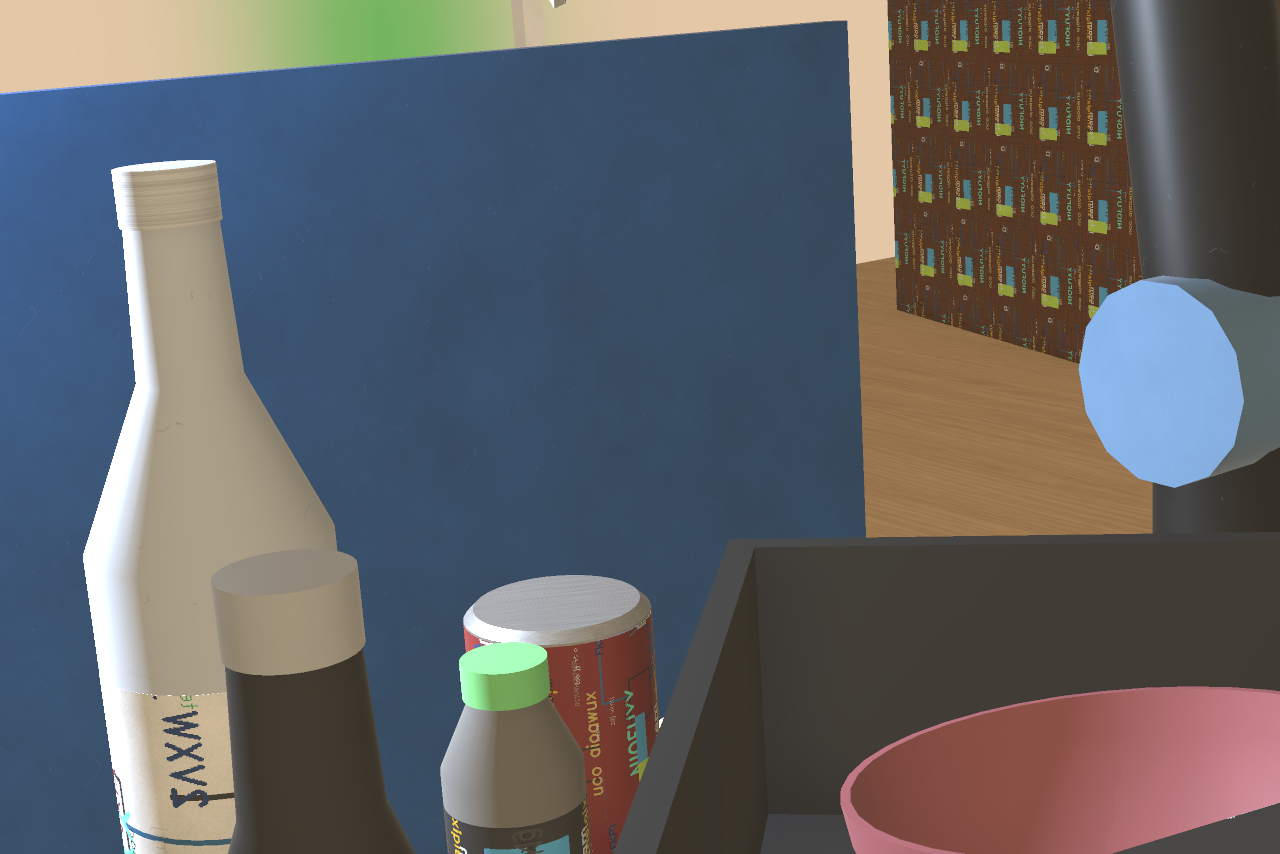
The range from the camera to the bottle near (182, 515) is five hundred thirty-two millimetres.
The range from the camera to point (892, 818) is five hundred seventy-three millimetres.
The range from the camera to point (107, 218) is nine hundred twenty-two millimetres.
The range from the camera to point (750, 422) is one thousand one hundred ninety-one millimetres.
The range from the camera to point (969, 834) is five hundred ninety millimetres.
